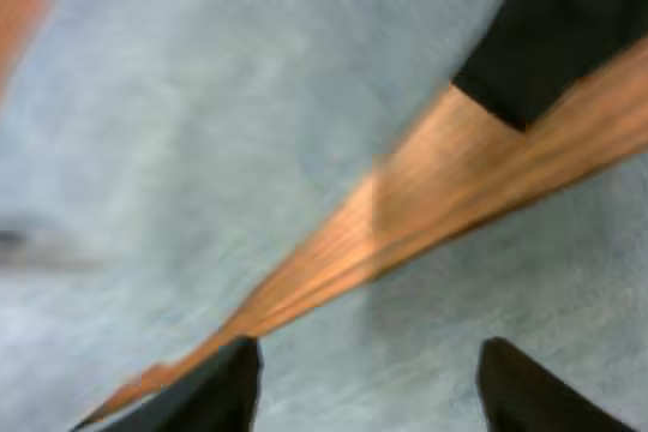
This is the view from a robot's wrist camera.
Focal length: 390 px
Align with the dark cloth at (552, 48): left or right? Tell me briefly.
I'm going with right.

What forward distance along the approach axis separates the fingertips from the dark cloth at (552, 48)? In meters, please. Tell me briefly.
0.083 metres.

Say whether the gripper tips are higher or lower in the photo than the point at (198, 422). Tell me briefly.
The gripper tips are higher in the photo.

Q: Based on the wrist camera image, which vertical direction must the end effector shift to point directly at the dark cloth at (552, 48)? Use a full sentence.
It has to go up to point at the dark cloth at (552, 48).

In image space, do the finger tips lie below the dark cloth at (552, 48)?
Yes.

